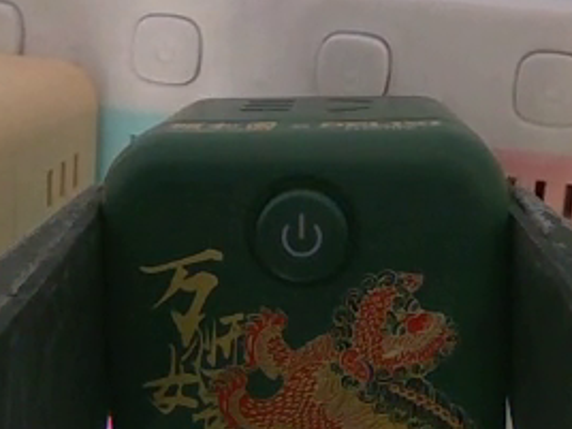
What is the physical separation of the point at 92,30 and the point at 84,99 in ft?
0.057

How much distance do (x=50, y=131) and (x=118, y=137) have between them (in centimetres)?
2.9

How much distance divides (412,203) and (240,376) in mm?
32

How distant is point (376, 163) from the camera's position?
121 millimetres

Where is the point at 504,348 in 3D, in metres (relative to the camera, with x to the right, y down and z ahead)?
(0.029, 0.018, 0.125)

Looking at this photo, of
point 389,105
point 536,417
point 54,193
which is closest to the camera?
point 536,417

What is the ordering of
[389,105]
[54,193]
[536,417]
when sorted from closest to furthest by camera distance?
[536,417], [389,105], [54,193]

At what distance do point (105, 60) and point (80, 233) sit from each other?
94 millimetres

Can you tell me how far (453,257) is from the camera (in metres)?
0.121

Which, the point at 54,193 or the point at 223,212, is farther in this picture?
the point at 54,193

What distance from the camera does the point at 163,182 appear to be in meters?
0.122

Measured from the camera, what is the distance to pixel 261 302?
0.402 ft

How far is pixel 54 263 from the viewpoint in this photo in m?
0.108

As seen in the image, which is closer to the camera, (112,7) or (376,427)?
(376,427)

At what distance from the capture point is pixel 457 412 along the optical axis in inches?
4.87

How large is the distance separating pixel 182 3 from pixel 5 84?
0.044 m

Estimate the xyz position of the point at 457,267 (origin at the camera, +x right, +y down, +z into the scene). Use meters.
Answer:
(0.023, 0.007, 0.121)

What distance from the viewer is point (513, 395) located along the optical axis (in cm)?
12.3

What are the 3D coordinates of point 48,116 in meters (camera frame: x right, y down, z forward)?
(-0.046, -0.019, 0.179)

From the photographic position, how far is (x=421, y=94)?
7.60 inches

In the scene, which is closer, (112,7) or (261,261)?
(261,261)

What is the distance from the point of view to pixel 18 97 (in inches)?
6.80
